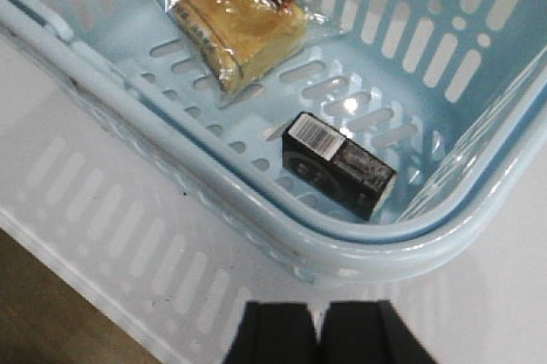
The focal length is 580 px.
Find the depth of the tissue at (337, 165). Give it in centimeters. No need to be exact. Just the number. 35
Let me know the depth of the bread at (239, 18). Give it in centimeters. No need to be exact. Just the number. 40
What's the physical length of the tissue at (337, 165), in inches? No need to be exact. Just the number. 3
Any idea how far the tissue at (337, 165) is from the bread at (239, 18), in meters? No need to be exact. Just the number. 0.13
